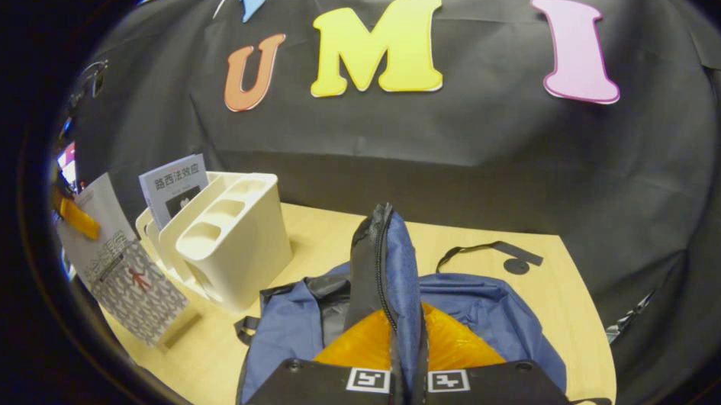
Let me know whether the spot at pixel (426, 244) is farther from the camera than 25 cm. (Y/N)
Y.
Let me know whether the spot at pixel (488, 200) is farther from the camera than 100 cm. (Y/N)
N.
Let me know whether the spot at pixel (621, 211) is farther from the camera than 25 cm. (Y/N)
Y.
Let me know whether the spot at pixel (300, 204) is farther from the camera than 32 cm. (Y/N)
Y.
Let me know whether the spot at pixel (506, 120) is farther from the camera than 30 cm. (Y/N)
Y.
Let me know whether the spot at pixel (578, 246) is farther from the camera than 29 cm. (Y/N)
Y.
